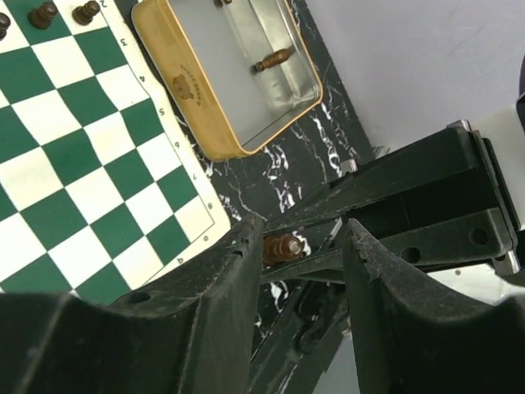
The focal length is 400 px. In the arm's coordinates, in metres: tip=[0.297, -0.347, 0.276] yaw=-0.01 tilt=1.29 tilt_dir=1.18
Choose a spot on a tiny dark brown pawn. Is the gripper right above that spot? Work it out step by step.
Tiny dark brown pawn: pixel (43, 14)
Spot straight below the gripper: (37, 246)
Offset right in the picture ≈ -0.028 m
Offset up in the picture ≈ 0.177 m
Picture right, in the arm's axes = (cos(yaw), sin(yaw)) = (cos(-0.01), sin(-0.01)) = (1.000, -0.010)
Picture up, in the arm's axes = (-sin(yaw), cos(yaw)) = (0.010, 1.000)
Move = offset right * picture right + offset up * picture up = -0.028 * (1.000, -0.010) + 0.177 * (0.010, 1.000) = (-0.026, 0.177) m
Target = tip + move = (0.297, -0.347) + (-0.026, 0.177) = (0.271, -0.170) m
Distance to move = sqrt((-0.026)^2 + 0.177^2) = 0.179 m
Lined up (within 0.02 m)? 0.179 >= 0.02, so no
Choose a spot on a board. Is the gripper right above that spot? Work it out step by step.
Board: pixel (73, 206)
Spot straight below the gripper: (37, 246)
Offset right in the picture ≈ 0.022 m
Offset up in the picture ≈ 0.033 m
Picture right, in the arm's axes = (cos(yaw), sin(yaw)) = (cos(-0.01), sin(-0.01)) = (1.000, -0.010)
Picture up, in the arm's axes = (-sin(yaw), cos(yaw)) = (0.010, 1.000)
Move = offset right * picture right + offset up * picture up = 0.022 * (1.000, -0.010) + 0.033 * (0.010, 1.000) = (0.022, 0.033) m
Target = tip + move = (0.297, -0.347) + (0.022, 0.033) = (0.319, -0.314) m
Distance to move = sqrt(0.022^2 + 0.033^2) = 0.040 m
Lined up (within 0.02 m)? 0.040 >= 0.02, so no
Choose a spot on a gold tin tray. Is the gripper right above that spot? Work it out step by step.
Gold tin tray: pixel (214, 23)
Spot straight below the gripper: (37, 246)
Offset right in the picture ≈ 0.148 m
Offset up in the picture ≈ 0.267 m
Picture right, in the arm's axes = (cos(yaw), sin(yaw)) = (cos(-0.01), sin(-0.01)) = (1.000, -0.010)
Picture up, in the arm's axes = (-sin(yaw), cos(yaw)) = (0.010, 1.000)
Move = offset right * picture right + offset up * picture up = 0.148 * (1.000, -0.010) + 0.267 * (0.010, 1.000) = (0.151, 0.266) m
Target = tip + move = (0.297, -0.347) + (0.151, 0.266) = (0.448, -0.081) m
Distance to move = sqrt(0.151^2 + 0.266^2) = 0.306 m
Lined up (within 0.02 m)? 0.306 >= 0.02, so no
